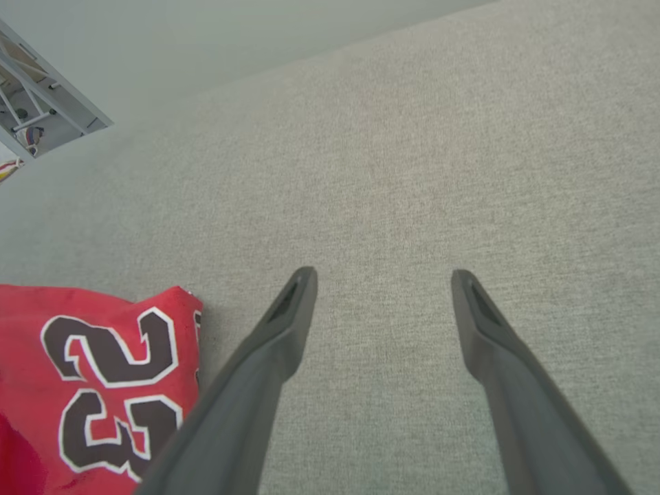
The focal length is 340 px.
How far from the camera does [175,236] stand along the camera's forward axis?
0.286 meters

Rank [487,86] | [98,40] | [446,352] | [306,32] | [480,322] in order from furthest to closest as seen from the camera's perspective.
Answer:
[98,40], [306,32], [487,86], [446,352], [480,322]

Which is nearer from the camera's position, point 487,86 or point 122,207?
point 487,86

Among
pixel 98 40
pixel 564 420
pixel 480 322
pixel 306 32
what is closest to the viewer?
pixel 564 420

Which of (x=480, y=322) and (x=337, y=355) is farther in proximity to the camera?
(x=337, y=355)

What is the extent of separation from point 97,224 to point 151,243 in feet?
0.311

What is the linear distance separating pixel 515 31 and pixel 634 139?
158 millimetres

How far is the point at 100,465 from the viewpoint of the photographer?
18.7 cm

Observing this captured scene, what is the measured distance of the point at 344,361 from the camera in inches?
7.10

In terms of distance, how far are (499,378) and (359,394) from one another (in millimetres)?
113

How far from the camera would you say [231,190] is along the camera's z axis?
0.288 metres

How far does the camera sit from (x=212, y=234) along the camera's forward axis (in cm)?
26.9

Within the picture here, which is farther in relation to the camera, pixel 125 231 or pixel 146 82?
pixel 146 82

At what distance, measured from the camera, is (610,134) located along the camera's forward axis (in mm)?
180

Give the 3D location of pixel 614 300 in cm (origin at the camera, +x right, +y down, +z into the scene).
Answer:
(13.1, 2.5, 13.9)

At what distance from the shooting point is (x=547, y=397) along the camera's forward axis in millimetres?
60

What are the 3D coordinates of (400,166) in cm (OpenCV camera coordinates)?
(4.9, -5.6, 22.9)

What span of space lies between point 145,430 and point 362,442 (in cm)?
10.6

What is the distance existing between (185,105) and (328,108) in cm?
23.4

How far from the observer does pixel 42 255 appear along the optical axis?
0.362m

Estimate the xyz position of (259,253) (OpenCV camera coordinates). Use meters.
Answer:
(-0.048, 0.004, 0.240)

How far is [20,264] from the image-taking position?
1.229ft

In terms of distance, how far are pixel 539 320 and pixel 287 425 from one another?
0.137m
